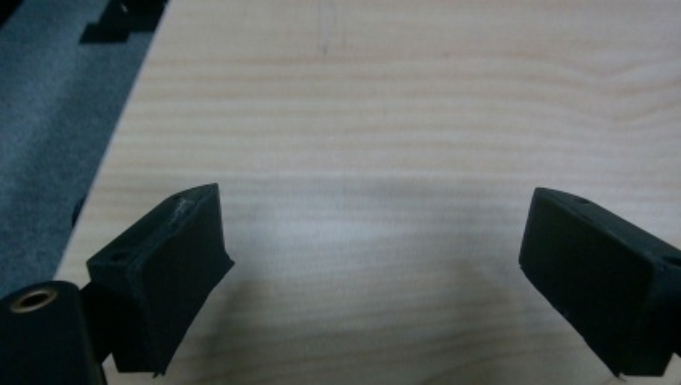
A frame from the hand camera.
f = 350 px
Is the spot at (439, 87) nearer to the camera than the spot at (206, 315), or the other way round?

spot at (206, 315)

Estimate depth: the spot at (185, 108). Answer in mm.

139

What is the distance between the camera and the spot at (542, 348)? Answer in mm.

95

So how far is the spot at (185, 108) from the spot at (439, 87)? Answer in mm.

103

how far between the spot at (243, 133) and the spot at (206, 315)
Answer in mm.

66

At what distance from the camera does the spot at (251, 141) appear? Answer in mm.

131

